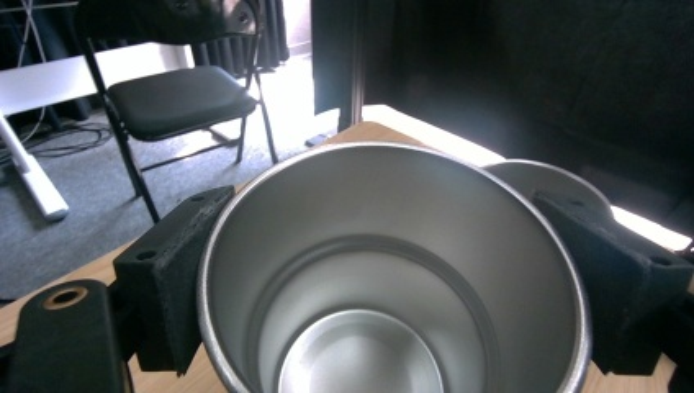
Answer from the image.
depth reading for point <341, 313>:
121 millimeters
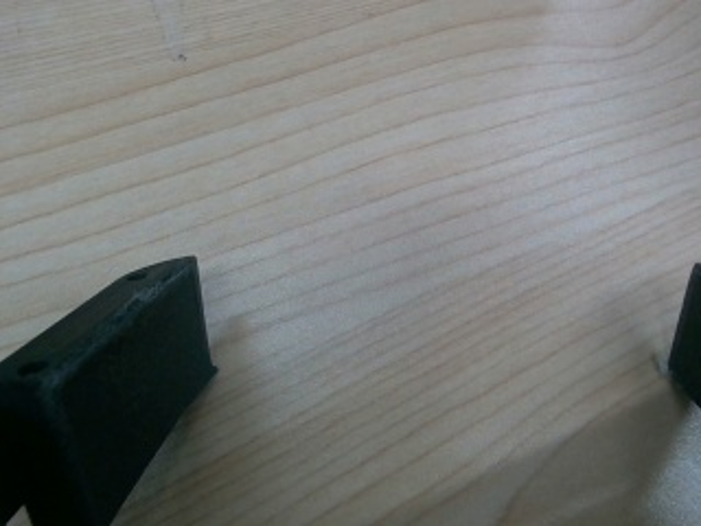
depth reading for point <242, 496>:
89 millimeters
